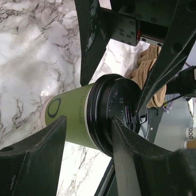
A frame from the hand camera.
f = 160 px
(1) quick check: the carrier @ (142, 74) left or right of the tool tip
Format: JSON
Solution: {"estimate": "right"}
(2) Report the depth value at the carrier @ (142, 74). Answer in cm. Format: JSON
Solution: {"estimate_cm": 36.0}
